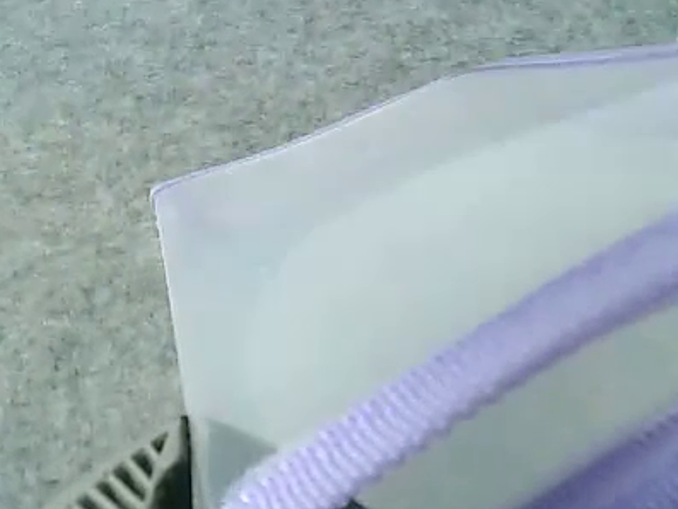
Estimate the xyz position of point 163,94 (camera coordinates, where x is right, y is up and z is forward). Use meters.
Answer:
(-0.080, 0.072, 0.350)

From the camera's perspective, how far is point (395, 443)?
9.9cm

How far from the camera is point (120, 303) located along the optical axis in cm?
29.3

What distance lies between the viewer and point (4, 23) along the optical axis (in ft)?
1.242

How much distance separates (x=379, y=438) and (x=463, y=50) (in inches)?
11.25

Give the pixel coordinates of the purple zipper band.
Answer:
[431,397]

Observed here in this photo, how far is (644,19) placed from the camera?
14.26 inches

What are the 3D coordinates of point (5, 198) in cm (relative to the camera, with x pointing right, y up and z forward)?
(-14.2, 2.4, 32.1)

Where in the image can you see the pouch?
[448, 328]

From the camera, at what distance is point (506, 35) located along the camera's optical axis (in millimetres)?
361

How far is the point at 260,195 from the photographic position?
0.937 feet

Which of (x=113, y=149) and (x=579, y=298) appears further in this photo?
(x=113, y=149)

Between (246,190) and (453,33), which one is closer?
(246,190)

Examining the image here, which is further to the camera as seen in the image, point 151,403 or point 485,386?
point 151,403

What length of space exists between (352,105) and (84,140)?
0.390 feet

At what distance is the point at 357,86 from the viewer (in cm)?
34.8

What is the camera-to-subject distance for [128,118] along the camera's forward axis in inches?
13.48

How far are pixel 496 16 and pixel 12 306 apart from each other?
247 mm

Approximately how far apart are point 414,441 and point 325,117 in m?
0.255
